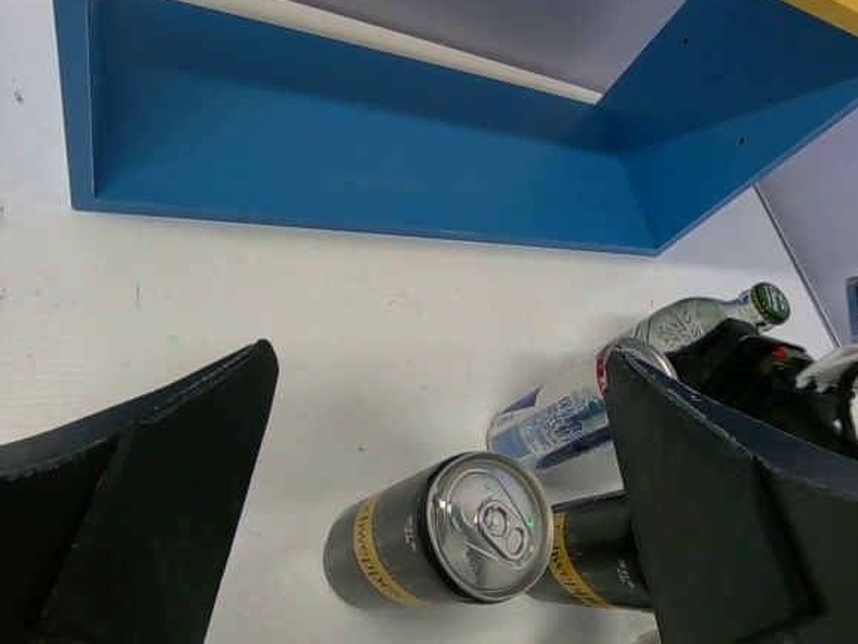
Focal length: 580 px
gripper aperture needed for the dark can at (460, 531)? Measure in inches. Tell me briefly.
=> The real width of the dark can at (460, 531) is roughly 2.0 in.
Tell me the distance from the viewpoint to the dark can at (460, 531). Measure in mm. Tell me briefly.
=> From the viewpoint of this photo, the dark can at (460, 531) is 214 mm away.
